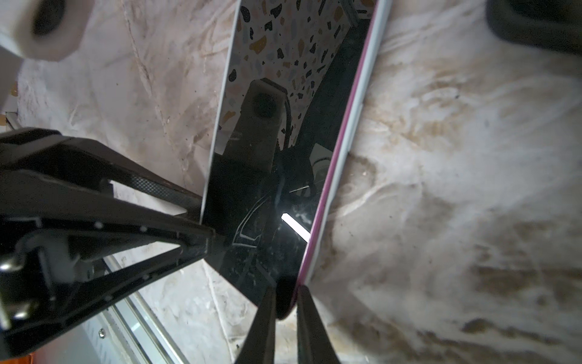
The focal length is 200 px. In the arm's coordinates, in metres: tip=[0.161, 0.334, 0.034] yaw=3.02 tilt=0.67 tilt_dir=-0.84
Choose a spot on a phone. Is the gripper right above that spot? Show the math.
Phone: at (304, 48)
Where the gripper would land: (290, 291)
Error right in the image ≈ 0.007 m
Error up in the image ≈ 0.107 m
Image right, in the arm's axes = (cos(yaw), sin(yaw)) = (cos(3.02), sin(3.02)) = (-0.993, 0.121)
Image up, in the arm's axes = (-sin(yaw), cos(yaw)) = (-0.121, -0.993)
Move = error right * image right + error up * image up = 0.007 * (-0.993, 0.121) + 0.107 * (-0.121, -0.993) = (-0.020, -0.105) m
New position = tip + move = (0.161, 0.334) + (-0.020, -0.105) = (0.141, 0.229) m
Distance to move = sqrt((-0.020)^2 + (-0.105)^2) = 0.107 m
Lined up (within 0.02 m)? 0.107 >= 0.02, so no
